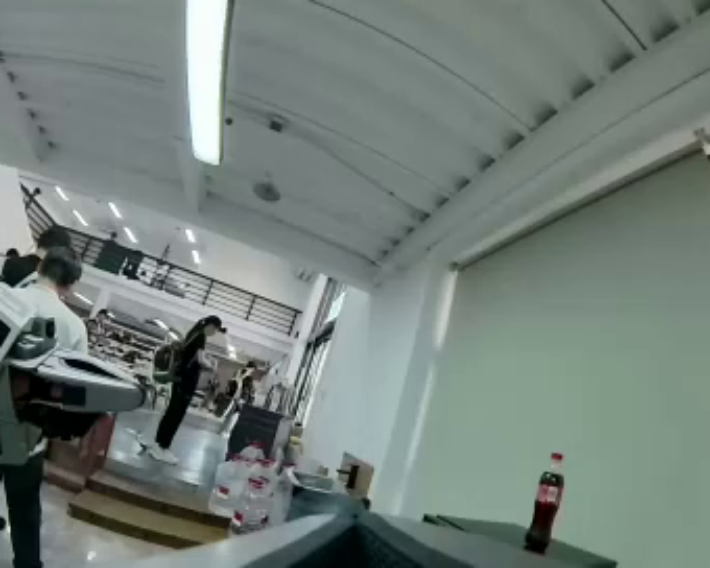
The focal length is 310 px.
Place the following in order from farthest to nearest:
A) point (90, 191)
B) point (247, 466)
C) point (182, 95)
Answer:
point (90, 191) → point (247, 466) → point (182, 95)

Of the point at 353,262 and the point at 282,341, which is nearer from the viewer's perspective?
the point at 353,262

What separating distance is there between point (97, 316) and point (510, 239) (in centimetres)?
739.4

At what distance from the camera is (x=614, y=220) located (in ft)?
4.048

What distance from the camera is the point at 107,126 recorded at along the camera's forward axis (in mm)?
2166

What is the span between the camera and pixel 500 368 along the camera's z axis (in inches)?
60.26

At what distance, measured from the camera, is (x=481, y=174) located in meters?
1.973

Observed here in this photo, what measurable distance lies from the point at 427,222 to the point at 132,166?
2676 mm

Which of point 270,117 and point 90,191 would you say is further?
point 90,191

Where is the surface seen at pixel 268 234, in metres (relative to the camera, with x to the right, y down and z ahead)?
(-0.827, -0.488, 3.042)

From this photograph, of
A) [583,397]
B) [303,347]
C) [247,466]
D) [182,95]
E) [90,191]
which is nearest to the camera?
[583,397]

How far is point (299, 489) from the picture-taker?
151.5 cm

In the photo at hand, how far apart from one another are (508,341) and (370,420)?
117.0 centimetres

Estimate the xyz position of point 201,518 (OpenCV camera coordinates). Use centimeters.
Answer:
(-123.9, 177.3, 187.2)

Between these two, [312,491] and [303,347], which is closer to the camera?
[312,491]

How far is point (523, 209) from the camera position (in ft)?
5.704

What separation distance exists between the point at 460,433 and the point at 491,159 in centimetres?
164.3

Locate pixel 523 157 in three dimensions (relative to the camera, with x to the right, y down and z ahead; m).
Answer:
(0.914, -0.735, 1.643)

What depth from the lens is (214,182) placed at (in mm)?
2750

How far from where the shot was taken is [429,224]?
2.454 m

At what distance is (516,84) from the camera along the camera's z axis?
4.601ft

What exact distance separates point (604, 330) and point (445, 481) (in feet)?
3.691

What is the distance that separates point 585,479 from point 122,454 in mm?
3618
